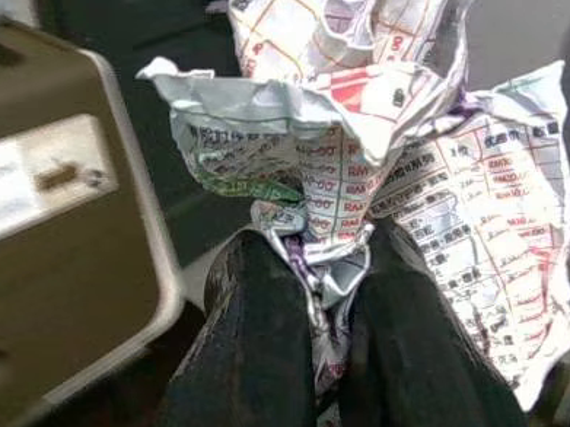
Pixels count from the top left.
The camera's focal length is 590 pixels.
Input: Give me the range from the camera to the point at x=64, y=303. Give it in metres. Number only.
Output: 0.37
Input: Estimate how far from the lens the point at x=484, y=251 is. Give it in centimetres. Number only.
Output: 11
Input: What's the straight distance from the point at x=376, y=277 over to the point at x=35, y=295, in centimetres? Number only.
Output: 33
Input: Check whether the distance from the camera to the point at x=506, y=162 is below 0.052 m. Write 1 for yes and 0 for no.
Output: 0
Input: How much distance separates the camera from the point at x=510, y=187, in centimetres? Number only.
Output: 11
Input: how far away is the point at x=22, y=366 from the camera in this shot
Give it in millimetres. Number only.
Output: 357
